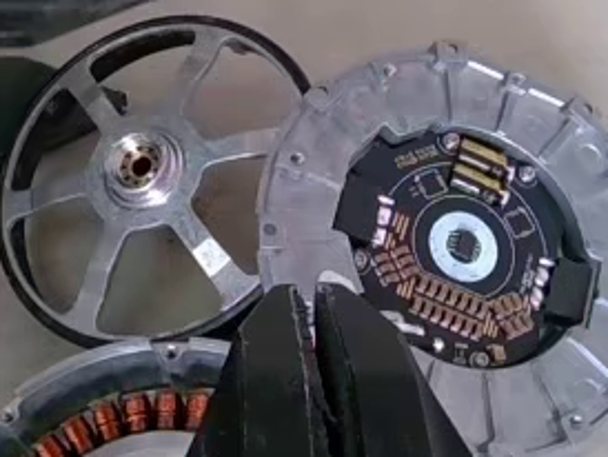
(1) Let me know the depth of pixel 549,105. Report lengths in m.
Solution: 0.181 meters
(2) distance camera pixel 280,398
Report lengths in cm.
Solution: 7.8 centimeters
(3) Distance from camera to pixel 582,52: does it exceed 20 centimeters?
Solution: Yes
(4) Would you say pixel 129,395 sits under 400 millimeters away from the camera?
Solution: Yes
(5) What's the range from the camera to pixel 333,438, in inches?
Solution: 3.1 inches
